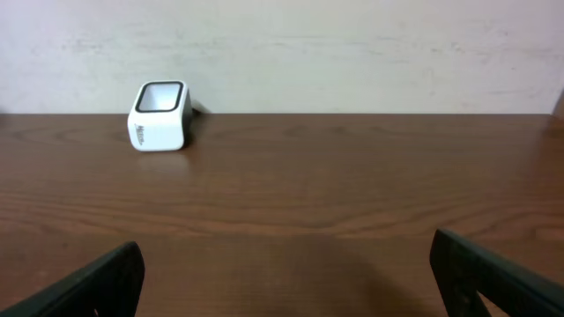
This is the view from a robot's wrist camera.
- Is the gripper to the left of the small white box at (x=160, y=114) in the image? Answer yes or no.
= No
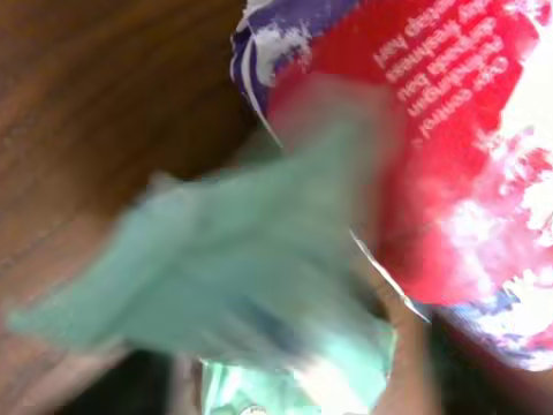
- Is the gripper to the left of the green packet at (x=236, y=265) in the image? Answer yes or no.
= No
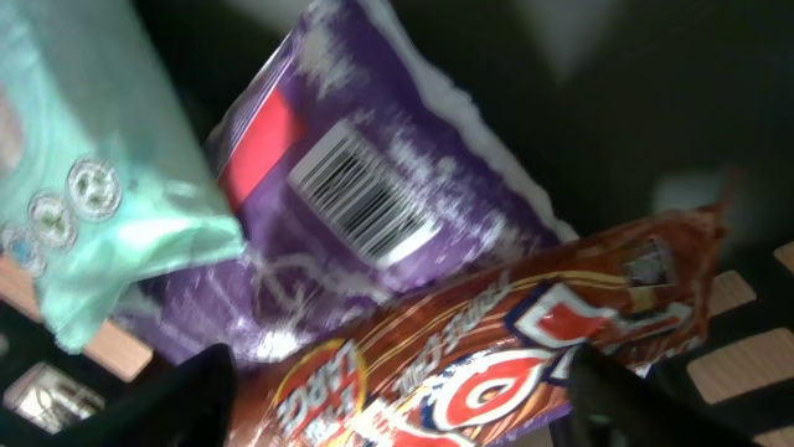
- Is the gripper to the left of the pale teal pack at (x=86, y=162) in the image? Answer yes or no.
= No
